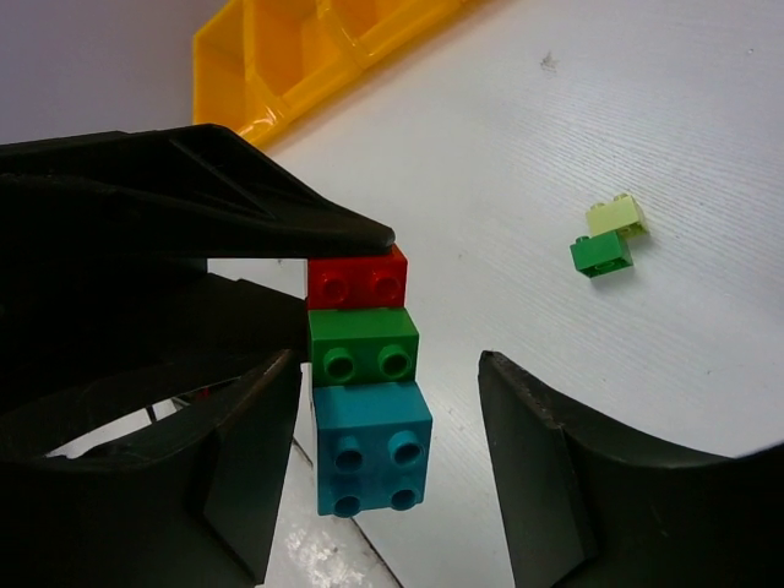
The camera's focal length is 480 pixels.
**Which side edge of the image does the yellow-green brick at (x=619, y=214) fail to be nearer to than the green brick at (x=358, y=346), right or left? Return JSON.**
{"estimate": "left"}

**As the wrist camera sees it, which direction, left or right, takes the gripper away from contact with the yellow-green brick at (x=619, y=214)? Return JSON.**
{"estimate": "left"}

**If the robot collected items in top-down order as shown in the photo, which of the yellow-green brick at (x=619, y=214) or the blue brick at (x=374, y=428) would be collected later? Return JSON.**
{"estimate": "the blue brick"}

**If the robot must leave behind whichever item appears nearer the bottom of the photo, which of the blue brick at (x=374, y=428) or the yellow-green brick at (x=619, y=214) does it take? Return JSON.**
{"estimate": "the yellow-green brick"}

